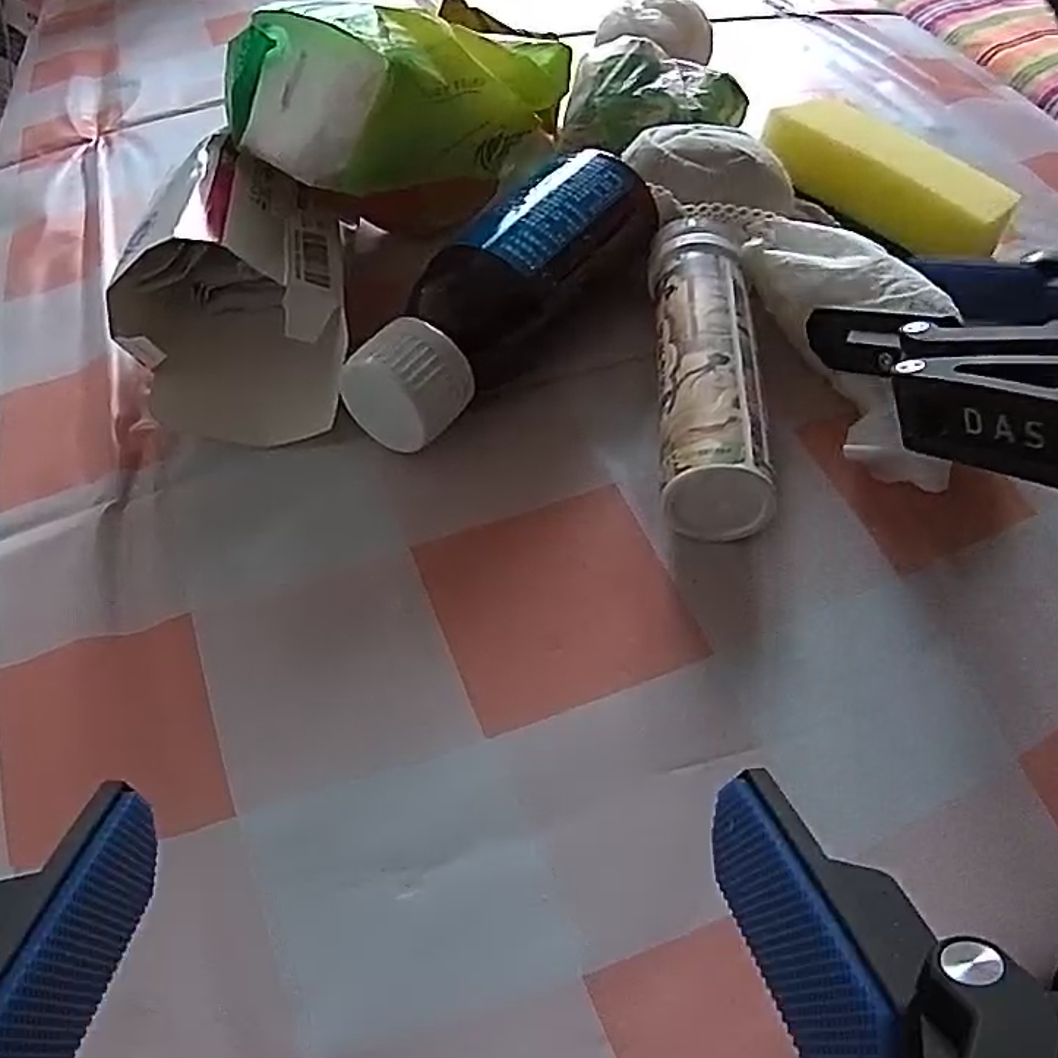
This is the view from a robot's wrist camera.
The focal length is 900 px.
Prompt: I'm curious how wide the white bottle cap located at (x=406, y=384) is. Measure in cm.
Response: Roughly 3.3 cm.

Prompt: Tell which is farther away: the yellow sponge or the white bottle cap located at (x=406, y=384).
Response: The yellow sponge.

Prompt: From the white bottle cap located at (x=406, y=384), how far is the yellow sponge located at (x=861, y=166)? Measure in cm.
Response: Roughly 18.4 cm.

